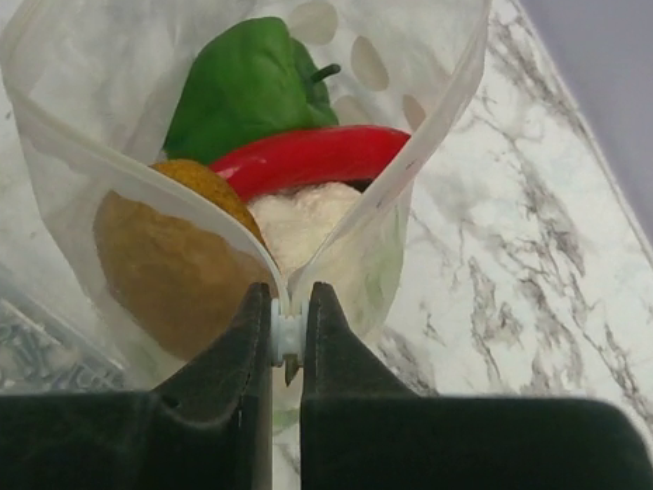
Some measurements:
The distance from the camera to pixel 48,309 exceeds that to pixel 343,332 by 8.9 inches.
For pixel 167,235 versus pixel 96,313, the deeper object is pixel 96,313.
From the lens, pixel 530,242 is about 17.6 inches away.
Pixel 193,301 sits 6.7 inches from the camera.
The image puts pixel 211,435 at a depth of 1.7 inches.
